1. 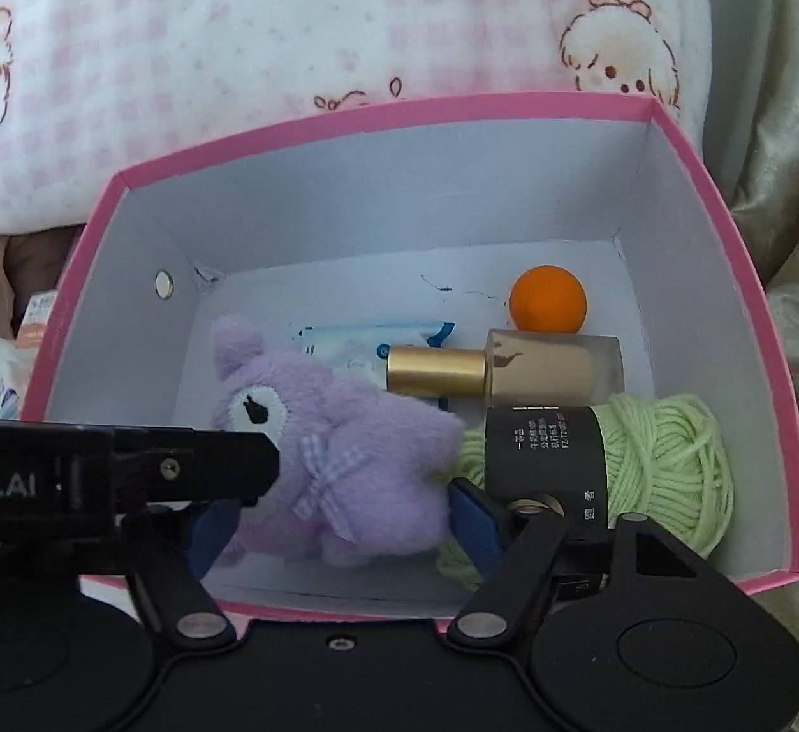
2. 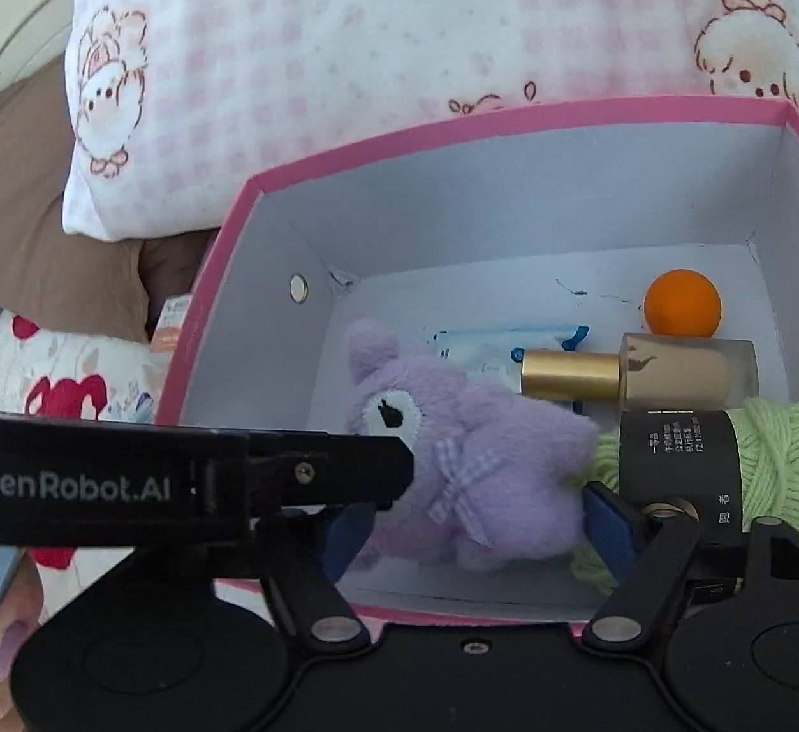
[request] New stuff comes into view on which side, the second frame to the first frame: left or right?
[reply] right
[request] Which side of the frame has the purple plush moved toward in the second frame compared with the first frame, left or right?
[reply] right
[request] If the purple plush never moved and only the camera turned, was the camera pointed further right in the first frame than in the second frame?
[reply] yes
